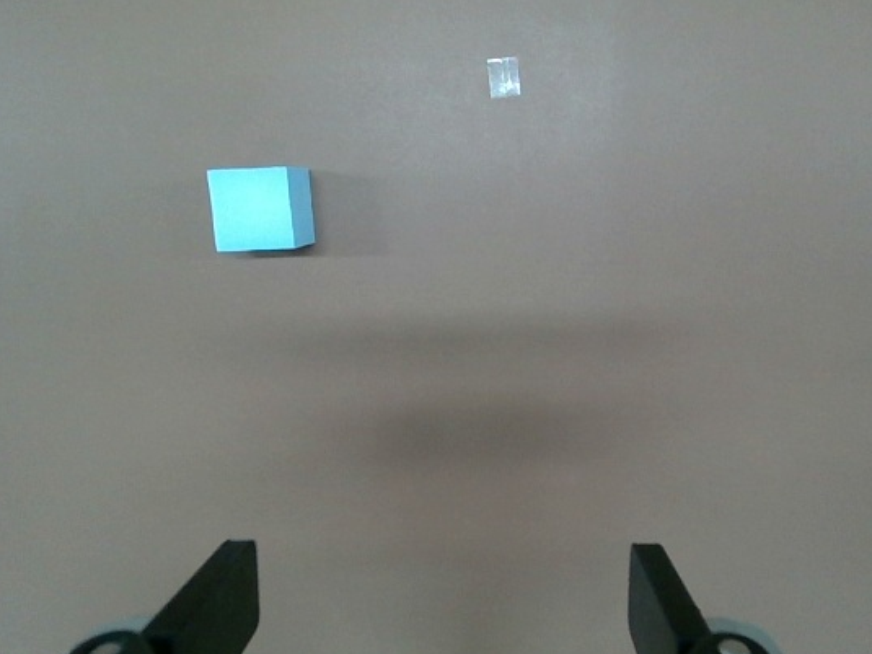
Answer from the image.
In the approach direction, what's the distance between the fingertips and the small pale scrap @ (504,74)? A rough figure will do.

35 cm from the fingertips.

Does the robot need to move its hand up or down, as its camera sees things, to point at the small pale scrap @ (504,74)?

Nudge it up.

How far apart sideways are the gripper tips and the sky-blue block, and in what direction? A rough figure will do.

My estimate is 16 cm to the left.

